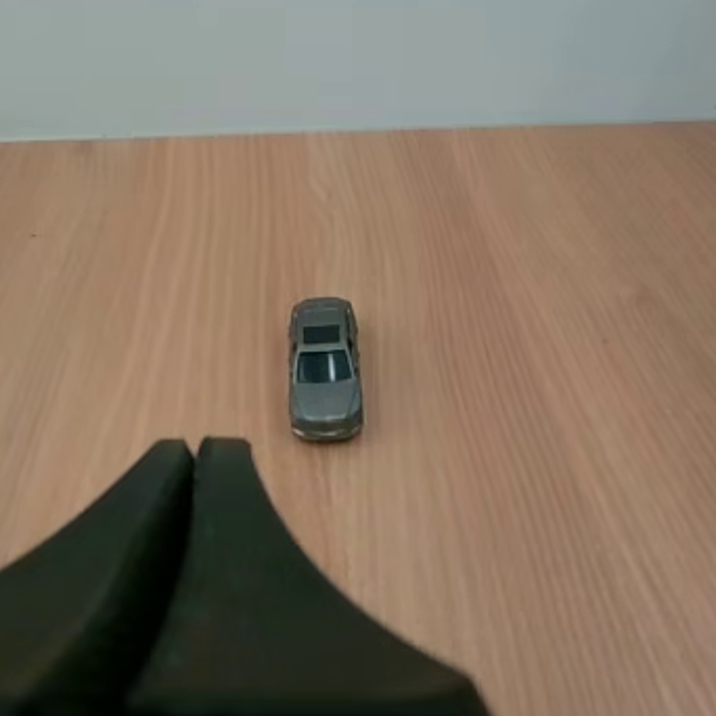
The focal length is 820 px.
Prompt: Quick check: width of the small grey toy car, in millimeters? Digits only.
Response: 25

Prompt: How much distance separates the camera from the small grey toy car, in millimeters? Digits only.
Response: 301

